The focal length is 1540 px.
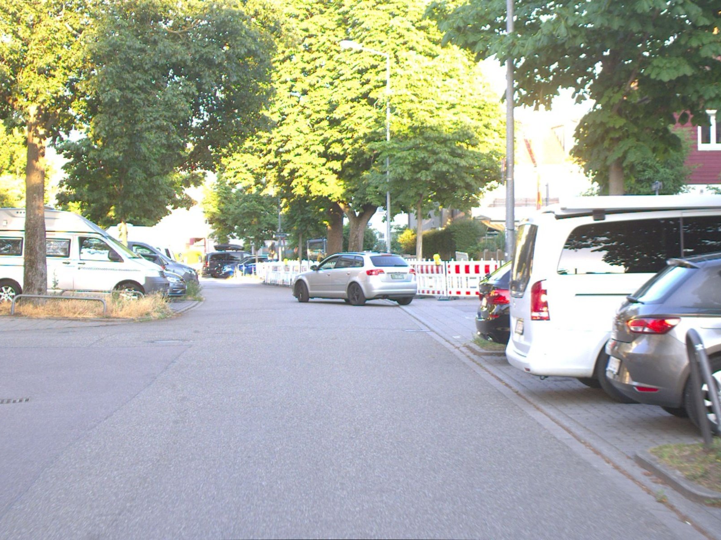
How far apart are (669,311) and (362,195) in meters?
57.2

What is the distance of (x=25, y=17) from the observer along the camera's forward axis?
32336mm

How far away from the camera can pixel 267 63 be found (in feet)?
125

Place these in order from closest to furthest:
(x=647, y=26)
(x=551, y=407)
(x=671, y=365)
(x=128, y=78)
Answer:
(x=671, y=365) → (x=551, y=407) → (x=647, y=26) → (x=128, y=78)

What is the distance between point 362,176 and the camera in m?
69.9

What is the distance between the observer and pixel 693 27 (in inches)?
834

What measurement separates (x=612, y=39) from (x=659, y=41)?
3.67 meters

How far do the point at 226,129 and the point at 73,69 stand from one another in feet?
20.3

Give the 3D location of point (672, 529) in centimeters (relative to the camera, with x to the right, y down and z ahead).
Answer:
(171, 142, 849)

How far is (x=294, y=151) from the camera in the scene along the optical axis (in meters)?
72.0

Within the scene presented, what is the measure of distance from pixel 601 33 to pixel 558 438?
29.8 feet

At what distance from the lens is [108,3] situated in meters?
31.2

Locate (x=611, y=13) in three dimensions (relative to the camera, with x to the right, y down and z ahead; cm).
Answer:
(327, -332, 2013)

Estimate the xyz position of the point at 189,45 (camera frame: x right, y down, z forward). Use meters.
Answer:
(-3.70, -4.83, 33.27)

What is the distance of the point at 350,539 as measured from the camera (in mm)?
8102

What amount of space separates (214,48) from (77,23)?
3.19m

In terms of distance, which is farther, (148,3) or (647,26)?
(148,3)

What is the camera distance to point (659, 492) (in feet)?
31.9

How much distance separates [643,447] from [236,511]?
158 inches

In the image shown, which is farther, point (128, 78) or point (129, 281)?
point (129, 281)

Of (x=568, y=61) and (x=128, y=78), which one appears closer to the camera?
(x=568, y=61)

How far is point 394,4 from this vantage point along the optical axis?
6554 cm

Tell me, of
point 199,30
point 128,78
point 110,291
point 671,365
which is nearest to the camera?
point 671,365
